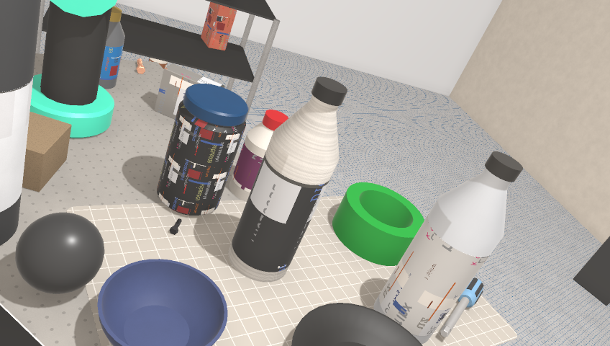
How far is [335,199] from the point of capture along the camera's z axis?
0.714 m

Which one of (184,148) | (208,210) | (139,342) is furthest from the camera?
(208,210)

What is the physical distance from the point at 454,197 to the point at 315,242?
0.203 m

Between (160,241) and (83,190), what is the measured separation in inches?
4.17

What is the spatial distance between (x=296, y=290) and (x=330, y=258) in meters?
0.081

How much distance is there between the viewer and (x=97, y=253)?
409 millimetres

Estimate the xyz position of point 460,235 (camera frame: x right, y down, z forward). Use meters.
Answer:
(0.142, 0.057, 0.456)

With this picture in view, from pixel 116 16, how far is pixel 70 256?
423 millimetres

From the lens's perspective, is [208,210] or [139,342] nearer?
[139,342]

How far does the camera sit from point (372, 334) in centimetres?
50.1

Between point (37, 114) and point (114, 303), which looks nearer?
point (114, 303)

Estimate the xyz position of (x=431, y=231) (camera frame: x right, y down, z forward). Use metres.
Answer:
(0.121, 0.056, 0.478)

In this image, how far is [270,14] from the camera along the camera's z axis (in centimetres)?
156.0

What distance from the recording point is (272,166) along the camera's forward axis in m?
0.463

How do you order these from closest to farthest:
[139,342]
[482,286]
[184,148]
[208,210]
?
[139,342] < [184,148] < [208,210] < [482,286]

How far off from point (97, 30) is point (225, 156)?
212mm

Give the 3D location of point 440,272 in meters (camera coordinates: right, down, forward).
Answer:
(0.129, 0.094, 0.476)

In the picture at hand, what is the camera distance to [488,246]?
0.460 metres

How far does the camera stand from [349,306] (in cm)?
50.6

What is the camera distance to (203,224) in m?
0.563

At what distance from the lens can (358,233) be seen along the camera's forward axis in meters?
0.611

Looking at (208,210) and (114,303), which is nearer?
(114,303)

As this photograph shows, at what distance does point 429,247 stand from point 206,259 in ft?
0.742
